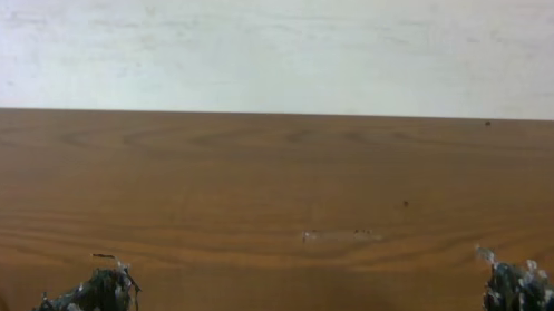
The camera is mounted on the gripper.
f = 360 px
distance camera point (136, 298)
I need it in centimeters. Estimated at 29.5 centimeters.
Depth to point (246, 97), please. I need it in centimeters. Somewhere near 61.3 centimeters.
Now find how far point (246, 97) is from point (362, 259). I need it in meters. Estimated: 0.368 meters.
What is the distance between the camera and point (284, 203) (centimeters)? That's 40.5 centimeters.
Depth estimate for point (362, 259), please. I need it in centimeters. Estimated at 32.8 centimeters.
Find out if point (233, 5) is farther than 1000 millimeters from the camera no
